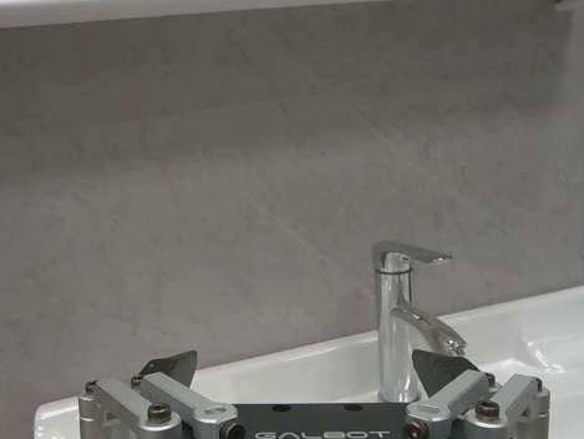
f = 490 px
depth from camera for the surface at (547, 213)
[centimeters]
The camera is 65.9 cm from the surface at (547, 213).
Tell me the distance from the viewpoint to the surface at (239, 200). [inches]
I'd estimate 21.8 in.
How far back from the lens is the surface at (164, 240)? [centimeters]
The depth is 53.6 cm.
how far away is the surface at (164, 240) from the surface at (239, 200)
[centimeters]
About 9.4 cm apart.
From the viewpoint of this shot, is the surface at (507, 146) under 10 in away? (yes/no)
no
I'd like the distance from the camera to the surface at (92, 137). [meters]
0.508 m or so.
